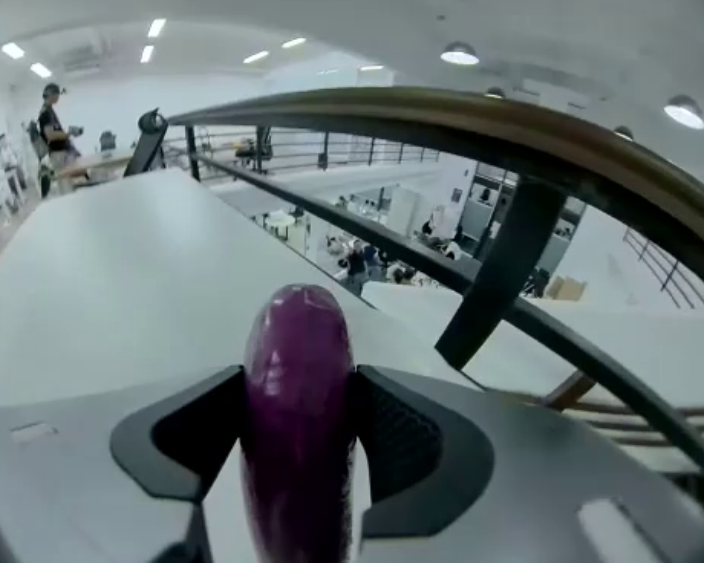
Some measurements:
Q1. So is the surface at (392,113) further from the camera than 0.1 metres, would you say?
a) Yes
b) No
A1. a)

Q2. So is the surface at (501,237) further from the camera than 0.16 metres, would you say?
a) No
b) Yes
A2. b)

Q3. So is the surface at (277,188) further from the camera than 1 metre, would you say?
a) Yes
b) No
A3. b)

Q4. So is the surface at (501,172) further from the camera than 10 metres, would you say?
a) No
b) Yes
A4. a)

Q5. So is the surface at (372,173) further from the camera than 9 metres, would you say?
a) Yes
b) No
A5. b)

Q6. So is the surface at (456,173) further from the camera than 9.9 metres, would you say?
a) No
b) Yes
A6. a)

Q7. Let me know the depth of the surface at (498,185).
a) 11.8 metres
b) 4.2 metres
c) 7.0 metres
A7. c)

